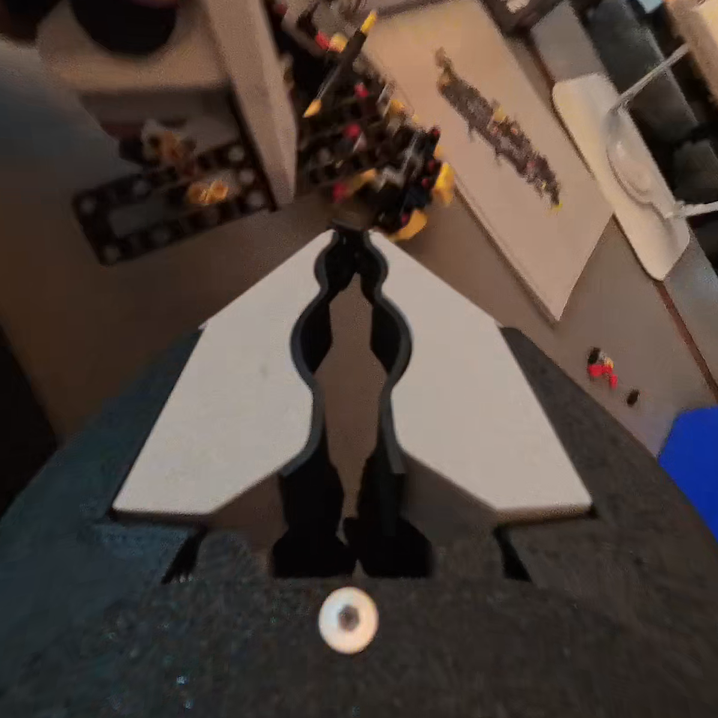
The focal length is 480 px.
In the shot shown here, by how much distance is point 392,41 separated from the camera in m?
0.314

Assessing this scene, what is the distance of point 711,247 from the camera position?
182.3cm

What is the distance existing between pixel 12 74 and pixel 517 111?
0.370 meters

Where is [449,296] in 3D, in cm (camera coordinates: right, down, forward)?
(2.0, -1.5, 10.4)

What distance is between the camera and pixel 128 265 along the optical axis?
0.192 meters

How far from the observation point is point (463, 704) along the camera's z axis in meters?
0.049

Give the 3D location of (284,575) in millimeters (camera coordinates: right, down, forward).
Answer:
(-30, 82, 208)

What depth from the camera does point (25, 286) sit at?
0.170 meters

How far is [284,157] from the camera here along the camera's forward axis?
14.1cm

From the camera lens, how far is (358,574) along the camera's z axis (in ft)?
0.741

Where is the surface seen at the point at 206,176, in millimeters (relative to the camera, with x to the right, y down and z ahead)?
(-49, -60, 147)

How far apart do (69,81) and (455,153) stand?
26.8cm

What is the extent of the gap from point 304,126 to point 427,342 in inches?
6.76

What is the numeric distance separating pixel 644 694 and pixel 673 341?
1.657 feet

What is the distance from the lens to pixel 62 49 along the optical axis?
0.116 m

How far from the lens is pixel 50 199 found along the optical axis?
7.04 inches

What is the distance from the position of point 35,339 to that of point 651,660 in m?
0.188
